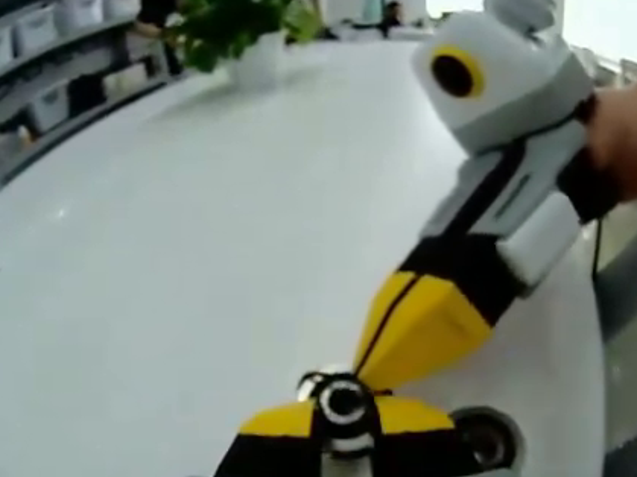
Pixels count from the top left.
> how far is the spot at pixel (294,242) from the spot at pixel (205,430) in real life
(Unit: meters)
About 0.142 m apart.
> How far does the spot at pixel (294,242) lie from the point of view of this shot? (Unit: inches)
The spot at pixel (294,242) sits about 9.2 in away.
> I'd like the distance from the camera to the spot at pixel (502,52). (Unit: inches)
Close to 4.0 in.
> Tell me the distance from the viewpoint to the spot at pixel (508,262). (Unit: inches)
Approximately 3.6 in.
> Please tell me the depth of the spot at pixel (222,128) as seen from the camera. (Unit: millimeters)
Approximately 475 mm.
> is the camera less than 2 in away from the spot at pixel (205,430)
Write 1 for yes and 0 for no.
0
